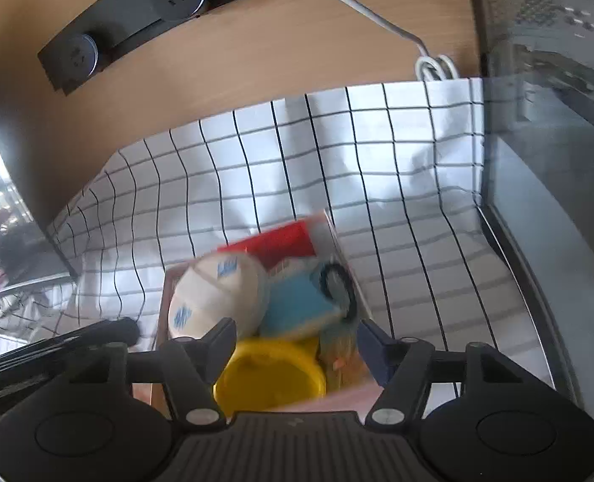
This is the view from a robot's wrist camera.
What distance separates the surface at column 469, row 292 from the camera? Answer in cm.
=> approx. 27.6 centimeters
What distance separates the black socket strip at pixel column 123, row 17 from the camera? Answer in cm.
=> approx. 24.5 centimeters
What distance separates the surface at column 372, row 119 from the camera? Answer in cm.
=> approx. 32.0 centimeters
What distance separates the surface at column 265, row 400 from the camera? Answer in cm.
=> approx. 21.7 centimeters
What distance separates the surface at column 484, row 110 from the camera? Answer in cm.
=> approx. 25.2 centimeters
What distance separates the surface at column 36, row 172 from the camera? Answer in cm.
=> approx. 39.7 centimeters
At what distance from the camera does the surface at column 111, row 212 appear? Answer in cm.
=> approx. 42.6 centimeters
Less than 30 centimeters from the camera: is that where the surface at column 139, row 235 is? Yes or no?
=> no
